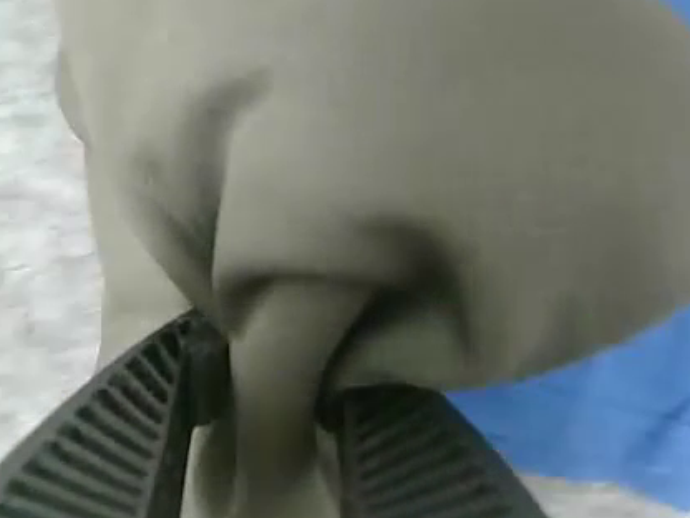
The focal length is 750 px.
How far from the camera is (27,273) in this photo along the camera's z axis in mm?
280

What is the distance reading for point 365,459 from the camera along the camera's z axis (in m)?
0.098

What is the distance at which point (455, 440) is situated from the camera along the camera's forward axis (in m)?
0.102

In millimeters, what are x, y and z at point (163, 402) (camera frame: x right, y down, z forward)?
(-26, 20, 107)

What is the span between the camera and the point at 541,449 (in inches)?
9.78

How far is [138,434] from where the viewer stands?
0.099m

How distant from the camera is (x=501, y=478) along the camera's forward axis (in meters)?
0.094

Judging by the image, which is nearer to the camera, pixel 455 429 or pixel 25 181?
pixel 455 429

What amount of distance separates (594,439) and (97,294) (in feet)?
0.598

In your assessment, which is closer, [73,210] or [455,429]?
[455,429]

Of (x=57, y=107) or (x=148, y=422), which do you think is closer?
(x=148, y=422)

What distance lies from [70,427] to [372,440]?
40 mm

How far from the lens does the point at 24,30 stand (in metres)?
0.274

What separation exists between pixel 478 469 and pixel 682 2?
0.689 feet

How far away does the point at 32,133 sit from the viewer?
0.276m

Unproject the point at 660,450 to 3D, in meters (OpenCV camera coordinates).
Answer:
(0.101, 0.061, 0.248)

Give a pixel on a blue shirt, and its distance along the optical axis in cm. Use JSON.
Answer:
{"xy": [665, 379], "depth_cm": 24.5}

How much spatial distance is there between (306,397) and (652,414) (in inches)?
6.58
